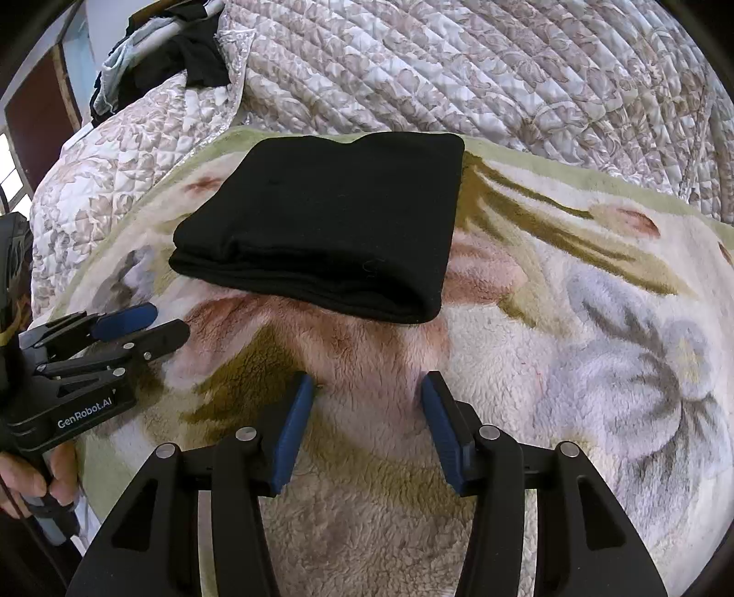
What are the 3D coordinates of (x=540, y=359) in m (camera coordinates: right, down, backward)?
(0.085, 0.024, -0.117)

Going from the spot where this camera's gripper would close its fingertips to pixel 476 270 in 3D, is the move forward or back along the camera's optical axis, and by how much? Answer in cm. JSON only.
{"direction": "forward", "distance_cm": 2.7}

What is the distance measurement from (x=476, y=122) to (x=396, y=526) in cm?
41.5

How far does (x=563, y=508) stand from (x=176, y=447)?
0.353 feet

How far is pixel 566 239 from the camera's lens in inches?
6.63

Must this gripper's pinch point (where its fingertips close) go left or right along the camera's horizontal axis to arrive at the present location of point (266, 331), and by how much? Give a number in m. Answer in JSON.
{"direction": "left", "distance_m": 0.052}

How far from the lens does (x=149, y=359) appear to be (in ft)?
0.409

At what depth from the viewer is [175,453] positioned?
61mm

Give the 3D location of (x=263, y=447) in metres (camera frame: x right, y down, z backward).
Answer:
(-0.029, 0.040, -0.071)

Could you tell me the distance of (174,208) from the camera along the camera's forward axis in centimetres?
26.2

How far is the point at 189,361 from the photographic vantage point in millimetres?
143

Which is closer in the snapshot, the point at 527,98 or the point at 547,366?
the point at 547,366

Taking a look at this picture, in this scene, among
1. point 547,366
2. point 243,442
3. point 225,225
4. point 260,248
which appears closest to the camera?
point 243,442

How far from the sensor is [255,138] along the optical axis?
37.5cm

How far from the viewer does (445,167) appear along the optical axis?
0.169 m

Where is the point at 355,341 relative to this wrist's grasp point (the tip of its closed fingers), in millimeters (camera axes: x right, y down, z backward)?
(-5, -21, -6)

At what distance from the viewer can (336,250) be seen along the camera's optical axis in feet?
0.412

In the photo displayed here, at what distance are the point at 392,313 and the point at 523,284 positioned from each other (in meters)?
0.083

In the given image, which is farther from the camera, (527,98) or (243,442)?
(527,98)

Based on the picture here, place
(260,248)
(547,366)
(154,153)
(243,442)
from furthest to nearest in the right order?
(154,153)
(260,248)
(547,366)
(243,442)

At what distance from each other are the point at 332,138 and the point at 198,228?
254mm

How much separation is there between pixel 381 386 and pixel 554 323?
9.9 centimetres

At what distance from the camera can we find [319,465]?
9.9 centimetres

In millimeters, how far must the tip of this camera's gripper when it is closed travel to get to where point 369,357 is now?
14

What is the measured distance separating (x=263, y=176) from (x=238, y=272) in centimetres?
10.4

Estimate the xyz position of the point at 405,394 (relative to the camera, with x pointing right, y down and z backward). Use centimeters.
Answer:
(1.7, 3.7, -11.7)

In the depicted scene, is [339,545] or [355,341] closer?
[339,545]
